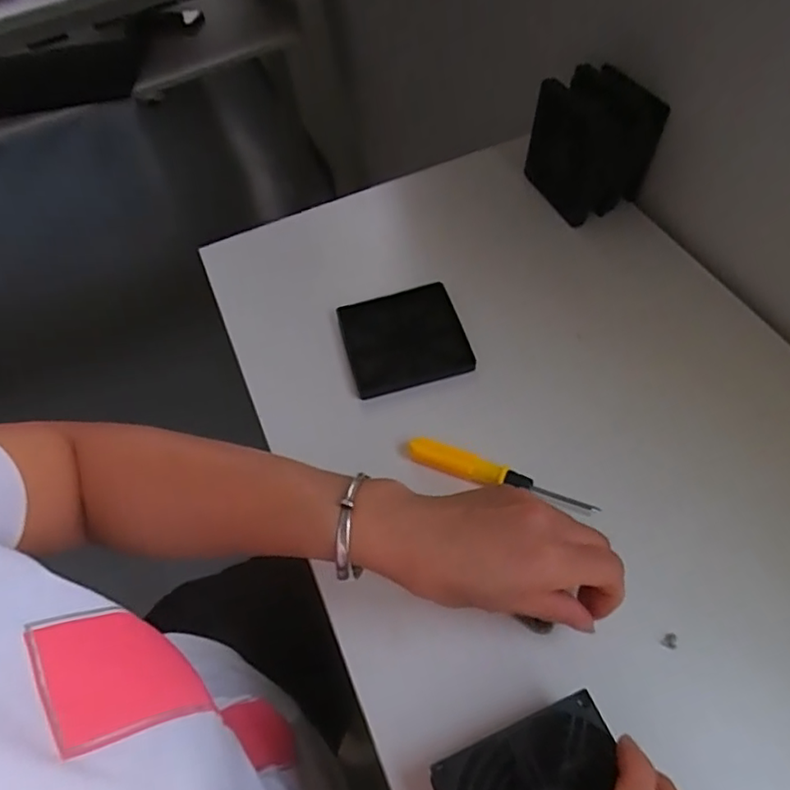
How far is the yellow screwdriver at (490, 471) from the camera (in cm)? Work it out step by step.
Opposite edges: (404, 445), (601, 511)
Actual span across the line of sight ≈ 14.4 cm
Span in the image = √((601 - 404)² + (511 - 445)²) = 208 px
Focal length ≈ 590 px
Distance = focal length · actual span / span in the image = 590 · 14.4 / 208 = 40.8 cm
